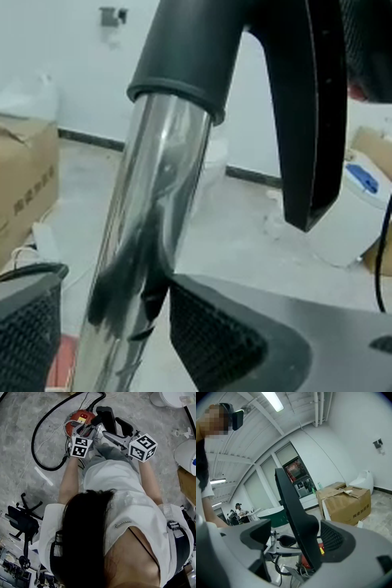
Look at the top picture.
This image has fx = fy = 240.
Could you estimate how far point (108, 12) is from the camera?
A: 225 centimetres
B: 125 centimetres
B: 125 centimetres
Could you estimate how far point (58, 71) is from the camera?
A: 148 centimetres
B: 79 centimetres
A: 148 centimetres
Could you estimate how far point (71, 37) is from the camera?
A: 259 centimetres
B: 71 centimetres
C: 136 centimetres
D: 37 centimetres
C: 136 centimetres
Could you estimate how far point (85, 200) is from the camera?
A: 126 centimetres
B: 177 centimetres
A: 126 centimetres
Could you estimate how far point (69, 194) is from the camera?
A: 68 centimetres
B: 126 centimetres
B: 126 centimetres
